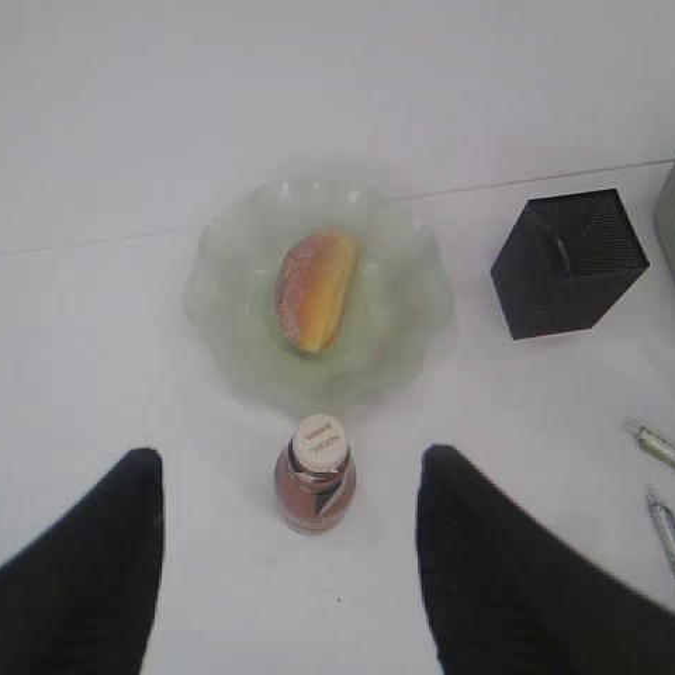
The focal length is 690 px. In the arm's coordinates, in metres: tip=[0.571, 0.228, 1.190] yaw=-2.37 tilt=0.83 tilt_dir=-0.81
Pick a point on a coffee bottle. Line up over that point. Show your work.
Coffee bottle: at (317, 474)
Going straight down, the gripper lands at: (279, 624)
Offset right in the image ≈ 0.020 m
Offset up in the image ≈ 0.072 m
Image right, in the arm's axes = (cos(yaw), sin(yaw)) = (cos(-2.37), sin(-2.37)) = (-0.717, -0.697)
Image up, in the arm's axes = (-sin(yaw), cos(yaw)) = (0.697, -0.717)
Move = offset right × image right + offset up × image up = 0.020 × (-0.717, -0.697) + 0.072 × (0.697, -0.717) = (0.036, -0.066) m
Goal = tip + move = (0.571, 0.228) + (0.036, -0.066) = (0.607, 0.162) m
Length of the move = √(0.036² + (-0.066)²) = 0.075 m
Lined up before moving (within 0.02 m)? 0.075 ≥ 0.02, so no
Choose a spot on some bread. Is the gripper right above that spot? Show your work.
Bread: at (317, 288)
Going straight down, the gripper lands at: (279, 624)
Offset right in the image ≈ 0.029 m
Offset up in the image ≈ 0.244 m
Image right, in the arm's axes = (cos(yaw), sin(yaw)) = (cos(-2.37), sin(-2.37)) = (-0.717, -0.697)
Image up, in the arm's axes = (-sin(yaw), cos(yaw)) = (0.697, -0.717)
Move = offset right × image right + offset up × image up = 0.029 × (-0.717, -0.697) + 0.244 × (0.697, -0.717) = (0.149, -0.195) m
Goal = tip + move = (0.571, 0.228) + (0.149, -0.195) = (0.720, 0.033) m
Length of the move = √(0.149² + (-0.195)²) = 0.245 m
Lined up (within 0.02 m)? 0.245 ≥ 0.02, so no
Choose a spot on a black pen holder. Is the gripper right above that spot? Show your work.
Black pen holder: at (568, 265)
Going straight down, the gripper lands at: (279, 624)
Offset right in the image ≈ 0.210 m
Offset up in the image ≈ 0.237 m
Image right, in the arm's axes = (cos(yaw), sin(yaw)) = (cos(-2.37), sin(-2.37)) = (-0.717, -0.697)
Image up, in the arm's axes = (-sin(yaw), cos(yaw)) = (0.697, -0.717)
Move = offset right × image right + offset up × image up = 0.210 × (-0.717, -0.697) + 0.237 × (0.697, -0.717) = (0.015, -0.316) m
Goal = tip + move = (0.571, 0.228) + (0.015, -0.316) = (0.586, -0.088) m
Length of the move = √(0.015² + (-0.316)²) = 0.316 m
Lined up (within 0.02 m)? 0.316 ≥ 0.02, so no
